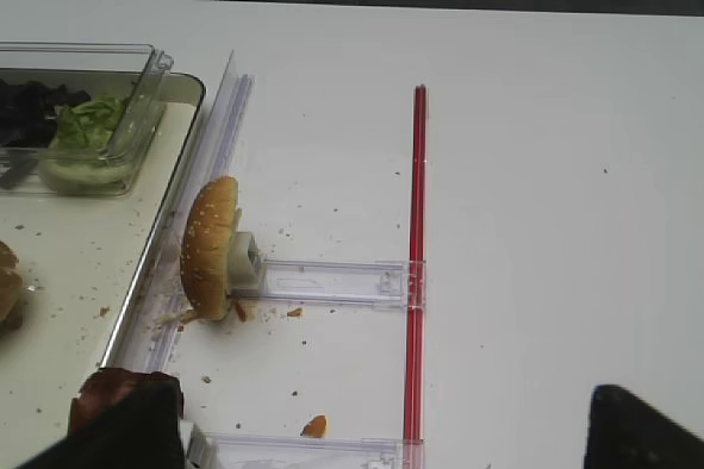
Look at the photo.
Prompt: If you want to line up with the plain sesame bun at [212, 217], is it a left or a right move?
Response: Left

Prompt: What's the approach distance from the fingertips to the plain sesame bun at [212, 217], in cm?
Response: 23.2 cm

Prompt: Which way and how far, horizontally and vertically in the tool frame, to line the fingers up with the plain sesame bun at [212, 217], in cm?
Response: 10.0 cm to the left, 2.4 cm down

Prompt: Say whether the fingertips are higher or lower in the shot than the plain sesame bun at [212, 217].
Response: Lower

